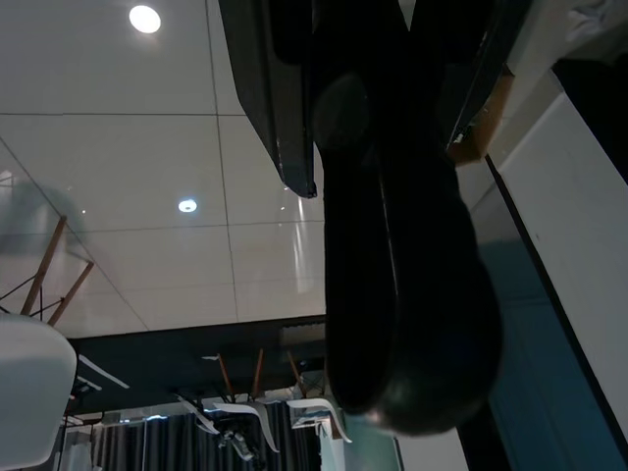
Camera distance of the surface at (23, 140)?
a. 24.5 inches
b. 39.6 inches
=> b
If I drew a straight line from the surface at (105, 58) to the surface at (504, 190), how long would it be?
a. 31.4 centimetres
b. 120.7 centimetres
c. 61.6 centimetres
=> b
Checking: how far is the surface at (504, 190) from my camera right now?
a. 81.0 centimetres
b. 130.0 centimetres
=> b
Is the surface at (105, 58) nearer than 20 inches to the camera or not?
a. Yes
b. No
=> b
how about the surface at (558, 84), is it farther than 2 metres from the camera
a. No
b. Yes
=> a
